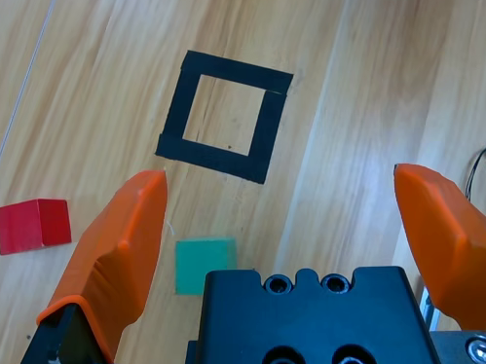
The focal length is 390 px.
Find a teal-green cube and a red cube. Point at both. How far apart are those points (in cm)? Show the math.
Teal-green cube: at (201, 256), depth ≈ 28.9 cm
Red cube: at (36, 224), depth ≈ 31.3 cm
Gap in the image plane ≈ 14.1 cm
Depth gap = 31.3 − 28.9 = 2.4 cm
Distance = √(gap in the image plane² + depth gap²) = √(14.1² + 2.4²) = 14.3 cm
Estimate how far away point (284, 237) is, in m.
0.323
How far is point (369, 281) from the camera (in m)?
0.078
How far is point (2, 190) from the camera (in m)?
0.364
